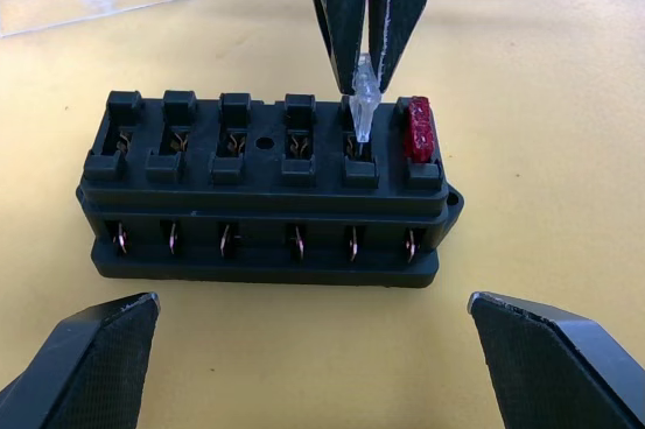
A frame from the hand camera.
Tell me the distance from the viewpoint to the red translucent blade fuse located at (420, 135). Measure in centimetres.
Approximately 11.7 centimetres.
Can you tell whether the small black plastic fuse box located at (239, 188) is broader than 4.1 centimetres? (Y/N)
Y
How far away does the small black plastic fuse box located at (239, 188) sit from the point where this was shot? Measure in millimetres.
The camera is 117 millimetres from the small black plastic fuse box located at (239, 188).
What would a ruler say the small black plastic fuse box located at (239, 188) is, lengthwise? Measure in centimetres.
Probably 10.4 centimetres.
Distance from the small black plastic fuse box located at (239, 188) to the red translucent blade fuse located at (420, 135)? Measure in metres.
Best guess: 0.048 metres.
